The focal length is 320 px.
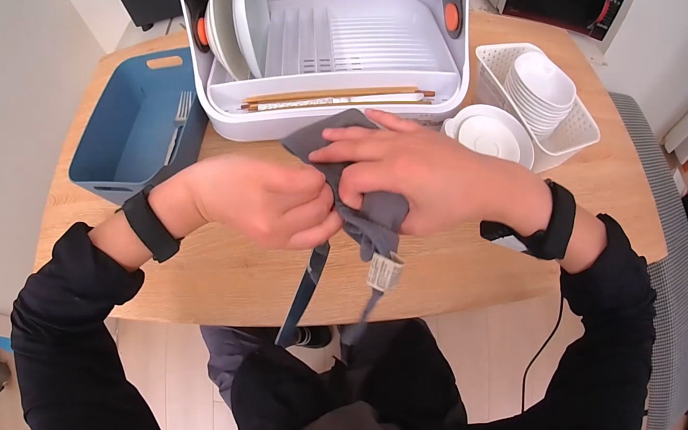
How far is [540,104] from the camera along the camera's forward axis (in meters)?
0.358

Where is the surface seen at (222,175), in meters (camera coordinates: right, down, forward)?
(-0.092, -0.030, 0.232)

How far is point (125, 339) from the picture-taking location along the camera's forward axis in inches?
41.74

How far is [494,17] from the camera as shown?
1.842ft

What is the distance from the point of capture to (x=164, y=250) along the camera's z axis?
227mm

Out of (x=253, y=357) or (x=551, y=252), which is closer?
(x=551, y=252)

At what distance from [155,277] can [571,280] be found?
490 millimetres

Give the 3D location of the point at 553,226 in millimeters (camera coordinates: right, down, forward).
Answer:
(157, 9, 203)

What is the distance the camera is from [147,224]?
0.713 feet

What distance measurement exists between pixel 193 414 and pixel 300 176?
120.3 cm

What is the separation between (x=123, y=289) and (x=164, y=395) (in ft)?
3.599

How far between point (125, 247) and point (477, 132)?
0.394 metres

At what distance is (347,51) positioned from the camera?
479 mm

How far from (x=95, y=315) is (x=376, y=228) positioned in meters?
0.248

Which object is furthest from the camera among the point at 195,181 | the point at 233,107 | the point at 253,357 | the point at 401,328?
the point at 401,328

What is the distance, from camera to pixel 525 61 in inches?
14.40

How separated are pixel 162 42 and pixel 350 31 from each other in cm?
44.2

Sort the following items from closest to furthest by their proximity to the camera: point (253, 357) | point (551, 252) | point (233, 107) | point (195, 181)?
point (551, 252)
point (195, 181)
point (233, 107)
point (253, 357)

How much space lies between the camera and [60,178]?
1.408 ft

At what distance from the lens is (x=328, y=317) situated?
36.7cm

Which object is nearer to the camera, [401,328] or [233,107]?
[233,107]

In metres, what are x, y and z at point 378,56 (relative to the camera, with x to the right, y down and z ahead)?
(0.062, -0.253, 0.474)
